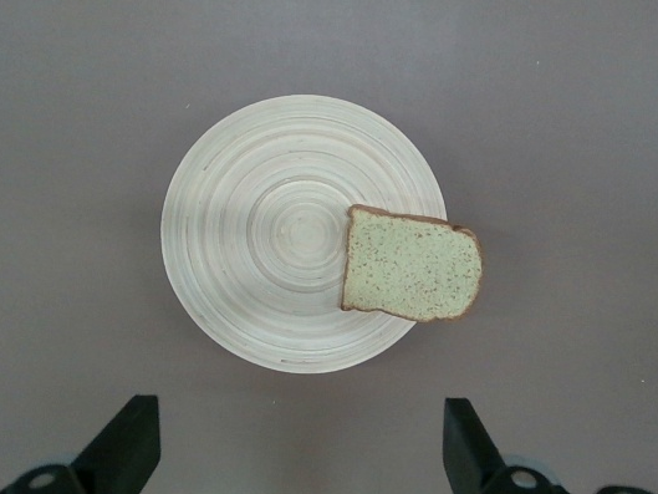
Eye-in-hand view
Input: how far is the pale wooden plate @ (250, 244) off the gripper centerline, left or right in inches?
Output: 3.3 in to the left
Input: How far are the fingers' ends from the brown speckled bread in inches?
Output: around 13.7 in
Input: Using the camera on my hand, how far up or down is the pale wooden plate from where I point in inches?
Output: 0.3 in up
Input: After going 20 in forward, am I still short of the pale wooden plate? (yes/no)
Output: no
